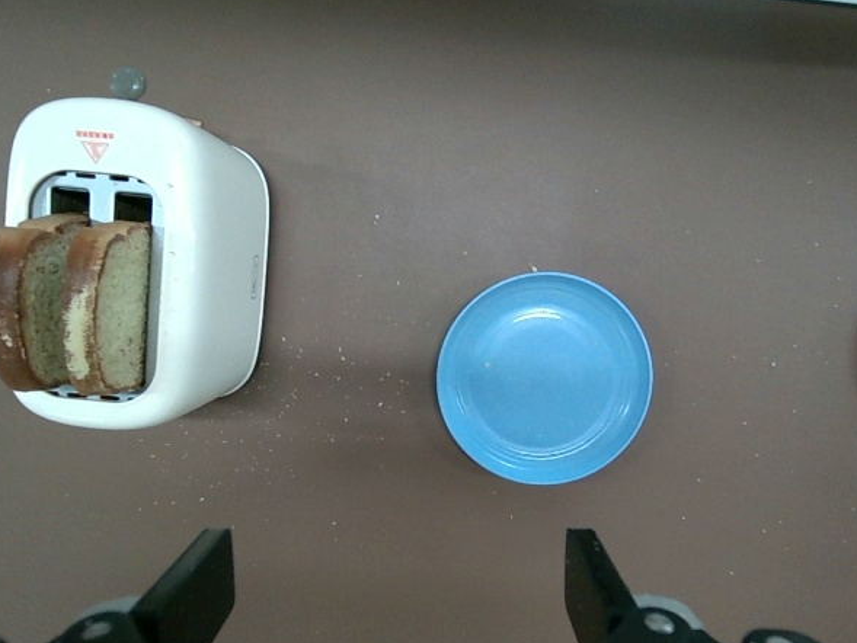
Q: What is the separation between the fingertips and the blue plate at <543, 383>?
A: 388 mm
Q: What is the separation between the fingertips and the bread at <109, 255>?
A: 257 mm
